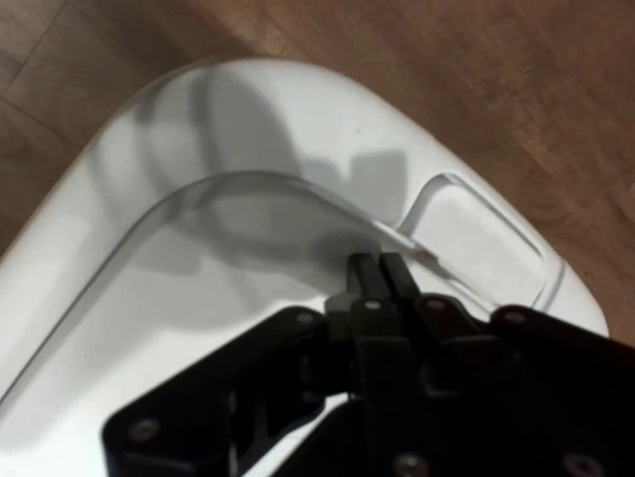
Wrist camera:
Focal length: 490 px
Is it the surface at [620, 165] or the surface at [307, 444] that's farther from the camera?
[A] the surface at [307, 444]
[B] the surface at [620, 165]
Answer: B
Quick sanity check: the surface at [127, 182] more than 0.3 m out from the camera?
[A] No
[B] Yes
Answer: A
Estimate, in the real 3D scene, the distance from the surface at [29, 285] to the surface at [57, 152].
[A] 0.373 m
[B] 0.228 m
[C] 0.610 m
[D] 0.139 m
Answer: C
